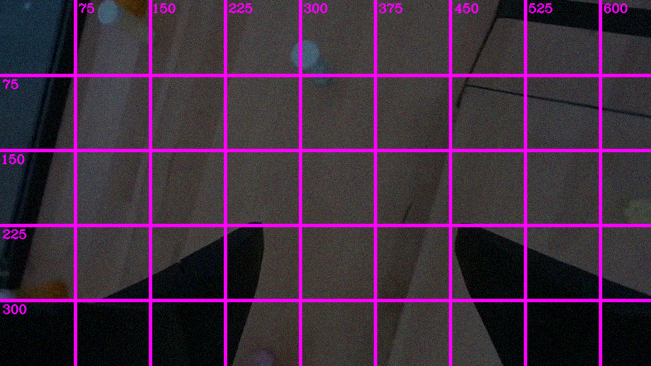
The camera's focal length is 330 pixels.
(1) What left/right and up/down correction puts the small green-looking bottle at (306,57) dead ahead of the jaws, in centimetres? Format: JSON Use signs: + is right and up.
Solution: {"right_cm": -3.1, "up_cm": 6.3}
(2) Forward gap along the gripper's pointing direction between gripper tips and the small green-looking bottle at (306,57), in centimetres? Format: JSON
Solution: {"result_cm": 22.8}
